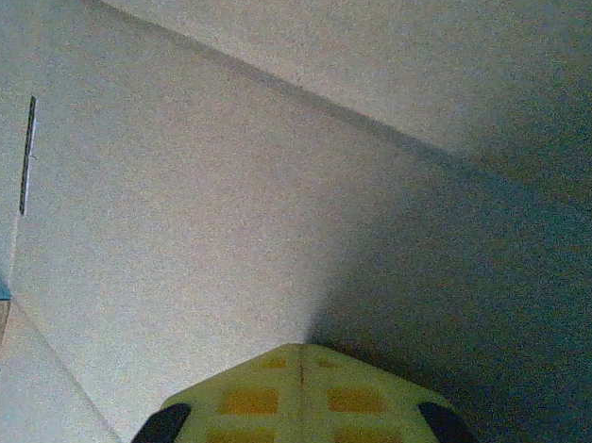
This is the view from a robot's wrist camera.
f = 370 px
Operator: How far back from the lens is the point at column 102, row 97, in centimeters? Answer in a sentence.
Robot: The estimated depth of the point at column 102, row 97 from the camera is 13.8 centimeters.
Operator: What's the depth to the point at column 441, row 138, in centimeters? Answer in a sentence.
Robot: In camera coordinates, the point at column 441, row 138 has a depth of 7.5 centimeters.
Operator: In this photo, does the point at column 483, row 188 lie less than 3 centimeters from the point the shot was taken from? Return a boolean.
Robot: False
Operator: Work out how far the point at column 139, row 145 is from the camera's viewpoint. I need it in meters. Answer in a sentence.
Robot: Along the camera's viewing axis, the point at column 139, row 145 is 0.129 meters out.
